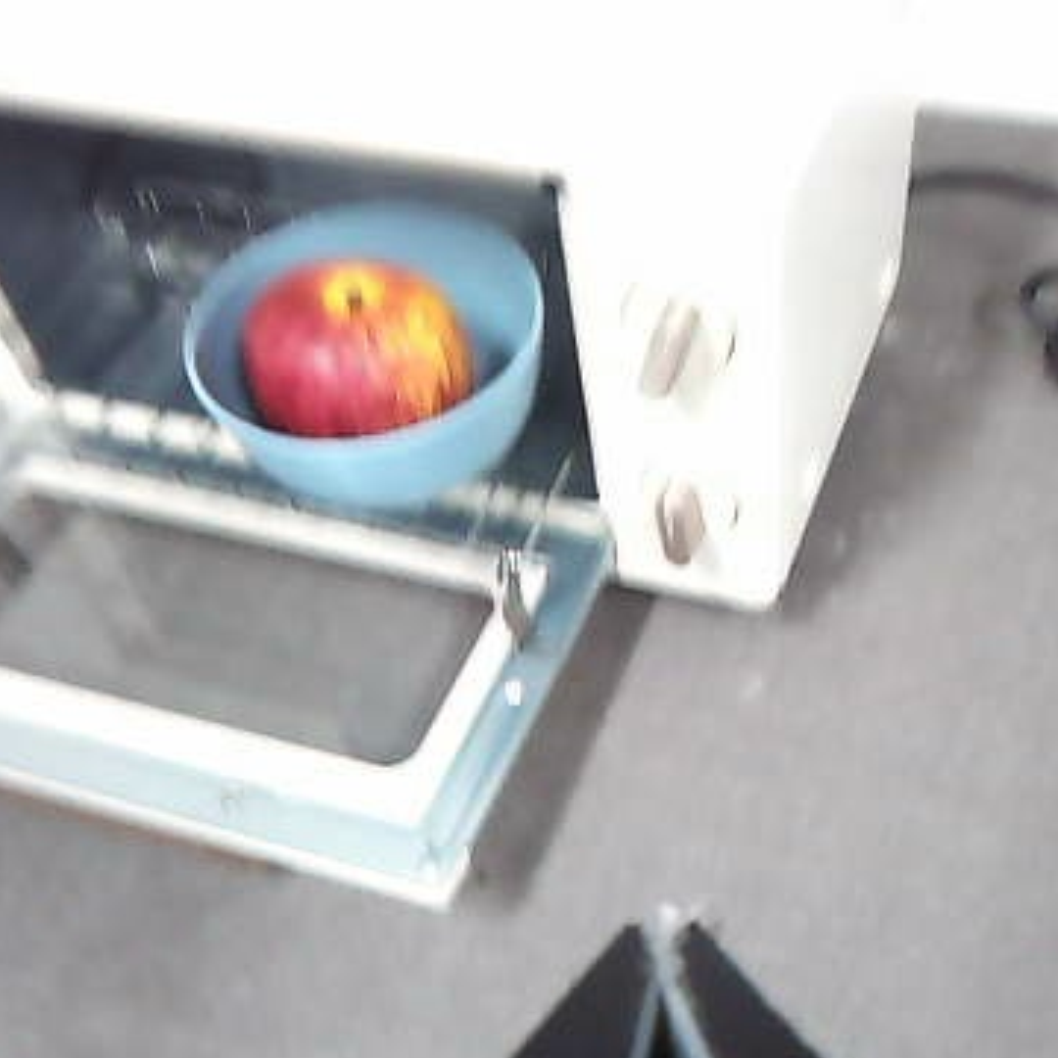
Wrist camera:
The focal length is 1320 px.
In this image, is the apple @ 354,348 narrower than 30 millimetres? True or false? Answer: False
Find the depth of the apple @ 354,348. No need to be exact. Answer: Estimated at 422 millimetres.
